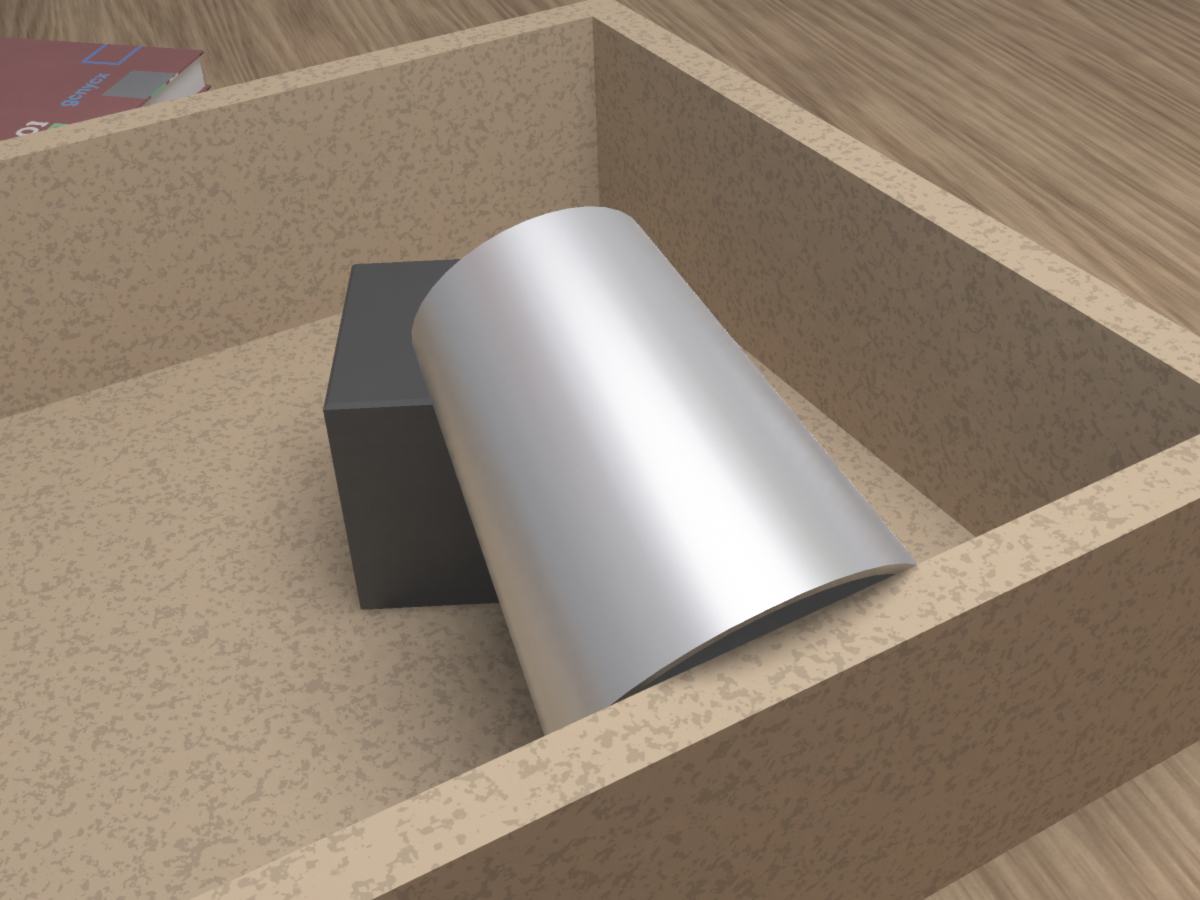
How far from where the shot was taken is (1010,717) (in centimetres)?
24.1

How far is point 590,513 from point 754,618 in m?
0.031

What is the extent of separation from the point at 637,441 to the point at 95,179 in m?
0.213

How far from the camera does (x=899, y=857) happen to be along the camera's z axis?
0.247 meters

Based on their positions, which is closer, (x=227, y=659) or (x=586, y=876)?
(x=586, y=876)

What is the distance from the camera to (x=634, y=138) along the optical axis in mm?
419

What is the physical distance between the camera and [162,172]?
0.375 m

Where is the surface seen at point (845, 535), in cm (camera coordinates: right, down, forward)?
(3.7, 1.3, 21.4)

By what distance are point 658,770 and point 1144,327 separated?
0.471 feet

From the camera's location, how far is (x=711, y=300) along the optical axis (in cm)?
41.1

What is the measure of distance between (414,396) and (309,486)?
8.2cm

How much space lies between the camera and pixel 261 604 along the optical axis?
32.6 centimetres

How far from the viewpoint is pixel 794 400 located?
383mm

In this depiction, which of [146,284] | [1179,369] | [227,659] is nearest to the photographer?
[1179,369]

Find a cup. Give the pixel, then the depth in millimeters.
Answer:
(628, 464), 217 millimeters

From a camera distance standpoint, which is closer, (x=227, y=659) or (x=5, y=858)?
(x=5, y=858)

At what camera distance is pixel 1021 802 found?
0.261 m

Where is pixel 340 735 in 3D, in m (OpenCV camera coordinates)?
(-0.054, 0.059, 0.294)
